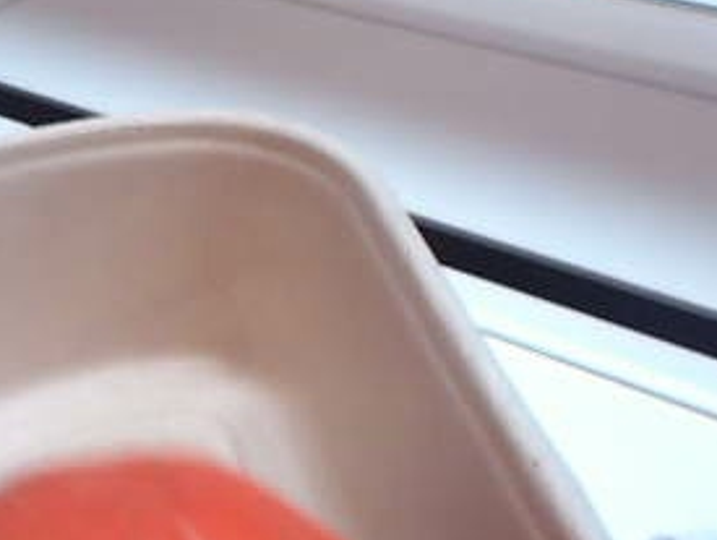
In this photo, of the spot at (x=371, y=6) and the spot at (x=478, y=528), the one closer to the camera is the spot at (x=478, y=528).
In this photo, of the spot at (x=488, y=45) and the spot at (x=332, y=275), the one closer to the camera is the spot at (x=332, y=275).
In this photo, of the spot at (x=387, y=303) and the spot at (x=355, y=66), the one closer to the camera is the spot at (x=387, y=303).
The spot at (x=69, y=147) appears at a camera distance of 22.1 cm.
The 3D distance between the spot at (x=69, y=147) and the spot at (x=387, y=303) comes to 7.0 cm.
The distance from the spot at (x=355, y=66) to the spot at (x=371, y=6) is 3.6 cm.
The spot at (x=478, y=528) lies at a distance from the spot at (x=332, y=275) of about 5.8 cm.
